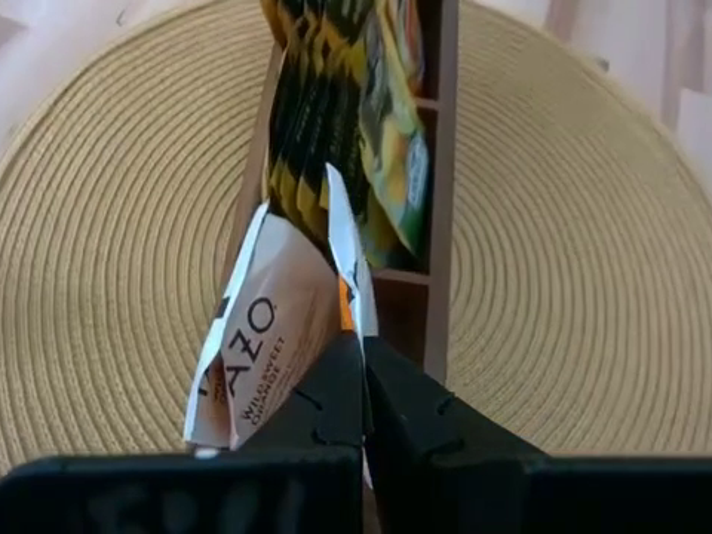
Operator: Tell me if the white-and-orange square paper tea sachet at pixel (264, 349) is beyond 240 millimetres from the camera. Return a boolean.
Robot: False
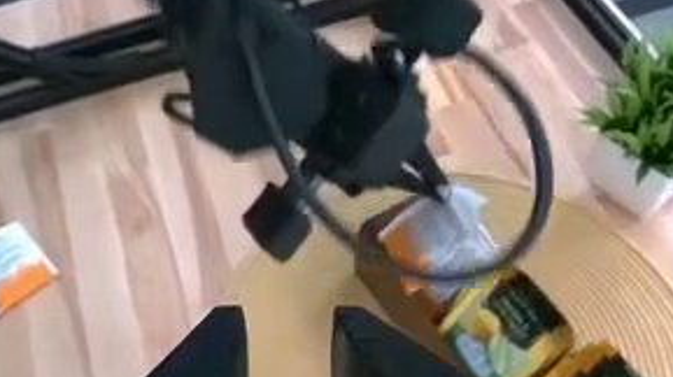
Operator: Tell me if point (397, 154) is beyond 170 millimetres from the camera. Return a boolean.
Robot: True
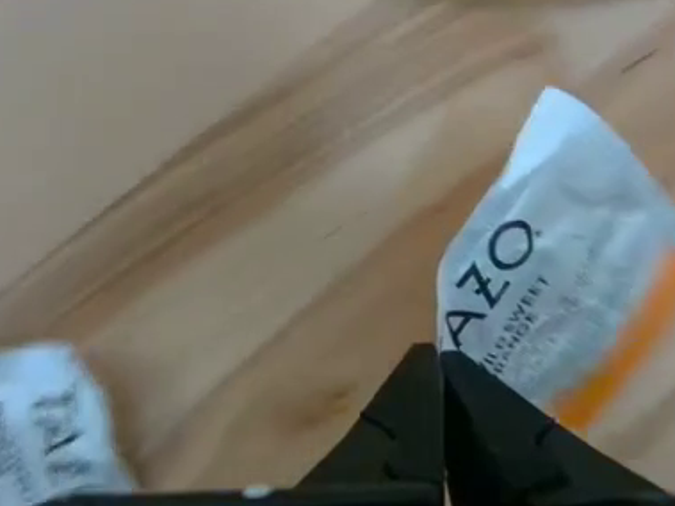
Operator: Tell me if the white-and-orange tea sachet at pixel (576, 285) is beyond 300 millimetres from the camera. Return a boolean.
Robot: False
